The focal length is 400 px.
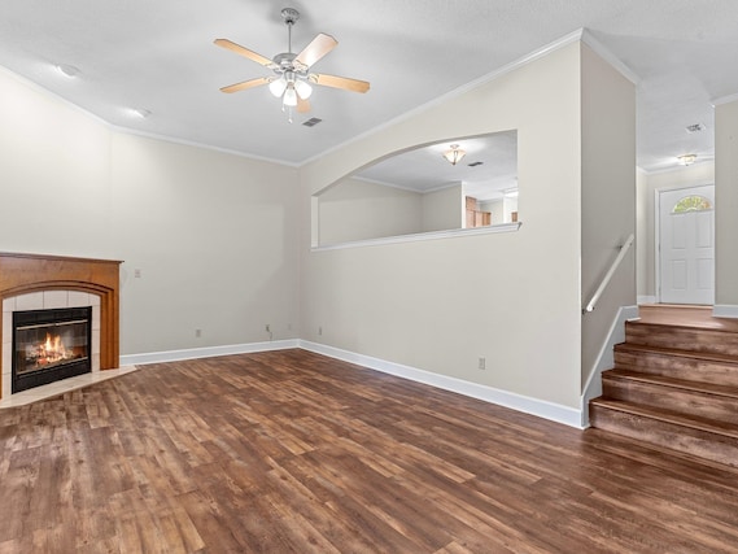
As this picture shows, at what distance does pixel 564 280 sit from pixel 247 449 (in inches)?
114

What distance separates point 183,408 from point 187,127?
12.2ft

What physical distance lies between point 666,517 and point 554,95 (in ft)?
10.4

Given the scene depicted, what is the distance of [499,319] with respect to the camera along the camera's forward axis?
3.97 meters

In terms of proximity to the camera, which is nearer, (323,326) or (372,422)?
(372,422)

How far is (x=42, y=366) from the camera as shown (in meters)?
4.51

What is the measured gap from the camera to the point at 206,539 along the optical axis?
6.14 ft

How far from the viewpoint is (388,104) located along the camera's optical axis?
4.71 m

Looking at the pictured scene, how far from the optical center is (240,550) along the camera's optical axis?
5.89 feet

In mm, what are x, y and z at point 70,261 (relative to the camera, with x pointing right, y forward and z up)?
(-3584, 4766, 187)

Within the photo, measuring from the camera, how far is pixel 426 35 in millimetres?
3380

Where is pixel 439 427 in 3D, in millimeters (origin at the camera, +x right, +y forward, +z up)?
(574, 3310, -1237)

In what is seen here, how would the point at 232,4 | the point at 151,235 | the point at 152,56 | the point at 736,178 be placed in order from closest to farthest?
1. the point at 232,4
2. the point at 152,56
3. the point at 736,178
4. the point at 151,235

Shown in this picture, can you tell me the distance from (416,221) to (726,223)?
5.84 meters

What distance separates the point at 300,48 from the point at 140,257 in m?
3.73

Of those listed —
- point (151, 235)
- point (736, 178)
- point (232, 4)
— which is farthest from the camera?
point (151, 235)

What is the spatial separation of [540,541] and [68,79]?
18.4 feet

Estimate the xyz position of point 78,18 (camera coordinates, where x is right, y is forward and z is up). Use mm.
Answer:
(-2297, 3137, 2039)

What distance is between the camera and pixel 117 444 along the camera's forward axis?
2.95 meters

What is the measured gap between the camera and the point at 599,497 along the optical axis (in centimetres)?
227

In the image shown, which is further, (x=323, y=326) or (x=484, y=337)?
(x=323, y=326)

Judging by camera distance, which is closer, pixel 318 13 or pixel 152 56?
pixel 318 13

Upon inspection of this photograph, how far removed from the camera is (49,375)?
456 centimetres
